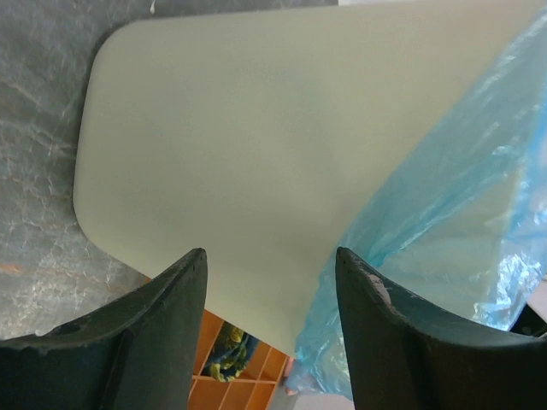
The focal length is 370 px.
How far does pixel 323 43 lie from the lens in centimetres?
16.3

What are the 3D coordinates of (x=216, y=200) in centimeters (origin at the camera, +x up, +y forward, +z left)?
(0.2, 19.0, 2.9)

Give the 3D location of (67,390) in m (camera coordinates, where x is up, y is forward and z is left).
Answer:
(-0.027, 0.052, 0.029)

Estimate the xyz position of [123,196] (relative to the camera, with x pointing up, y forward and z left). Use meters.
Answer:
(0.006, 0.230, 0.093)

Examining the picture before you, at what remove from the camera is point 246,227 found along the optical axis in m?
0.182

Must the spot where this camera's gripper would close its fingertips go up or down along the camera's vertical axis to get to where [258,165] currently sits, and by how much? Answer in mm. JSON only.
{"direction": "up", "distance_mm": 38}

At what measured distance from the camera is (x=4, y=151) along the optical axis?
0.225 m

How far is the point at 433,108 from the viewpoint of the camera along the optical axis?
139mm

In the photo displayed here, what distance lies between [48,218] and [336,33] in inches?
8.91

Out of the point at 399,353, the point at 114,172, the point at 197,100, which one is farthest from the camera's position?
the point at 114,172

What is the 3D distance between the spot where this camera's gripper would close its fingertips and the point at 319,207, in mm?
31

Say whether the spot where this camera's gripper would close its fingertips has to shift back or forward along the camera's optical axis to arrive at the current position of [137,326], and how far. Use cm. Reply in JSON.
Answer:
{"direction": "back", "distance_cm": 7.6}

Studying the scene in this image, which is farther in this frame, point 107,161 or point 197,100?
point 107,161

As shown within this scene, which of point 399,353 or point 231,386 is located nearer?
point 399,353

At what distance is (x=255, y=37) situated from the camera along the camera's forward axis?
18.3 centimetres

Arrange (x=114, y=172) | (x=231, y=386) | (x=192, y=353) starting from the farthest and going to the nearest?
(x=231, y=386) → (x=114, y=172) → (x=192, y=353)

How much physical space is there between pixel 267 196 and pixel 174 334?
88 millimetres

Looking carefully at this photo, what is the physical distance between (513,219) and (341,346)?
0.273ft

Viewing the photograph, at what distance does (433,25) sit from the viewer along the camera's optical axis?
14.2 centimetres

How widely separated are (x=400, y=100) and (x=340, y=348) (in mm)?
105

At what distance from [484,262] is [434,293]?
2.1 centimetres

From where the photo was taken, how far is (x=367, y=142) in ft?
0.494

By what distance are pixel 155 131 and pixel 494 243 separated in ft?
0.582

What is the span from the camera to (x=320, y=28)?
16.5cm

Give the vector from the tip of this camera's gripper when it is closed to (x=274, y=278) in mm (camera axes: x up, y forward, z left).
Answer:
(-16, 29, -2)

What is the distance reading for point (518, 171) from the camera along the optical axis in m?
0.126

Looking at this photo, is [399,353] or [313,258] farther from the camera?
[313,258]
